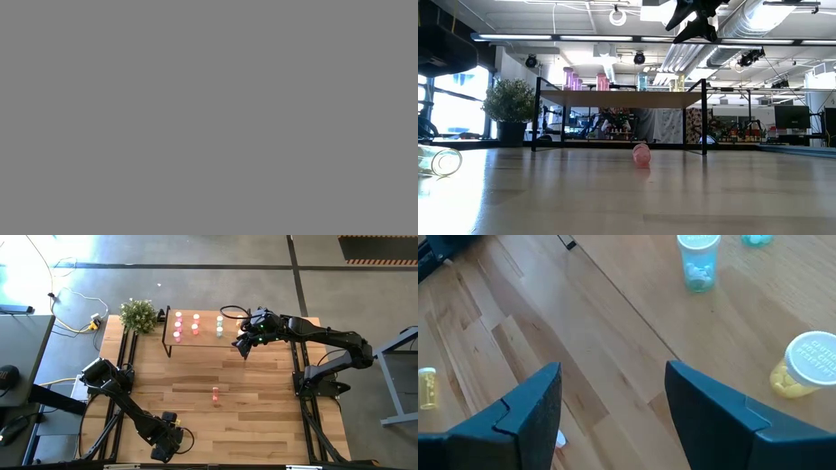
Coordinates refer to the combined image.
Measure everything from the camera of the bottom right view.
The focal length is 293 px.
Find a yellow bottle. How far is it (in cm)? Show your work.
Location: (811, 364)
Endpoints: (801, 335), (819, 388)
Span in pixels = √((819 - 801)² + (388 - 335)²) = 56 px
Physical span ≈ 2.6 cm
Distance = focal length · physical span / span in pixels = 293 · 2.6 / 56 = 13.6 cm
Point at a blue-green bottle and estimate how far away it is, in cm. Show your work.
Location: (699, 253)
Endpoints: (681, 253), (716, 253)
Span in pixels = 716 - 681 = 35 px
Physical span ≈ 2.2 cm
Distance = focal length · physical span / span in pixels = 293 · 2.2 / 35 = 18.4 cm
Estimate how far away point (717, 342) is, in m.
0.21
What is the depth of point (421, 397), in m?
0.47
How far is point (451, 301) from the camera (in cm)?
54.4
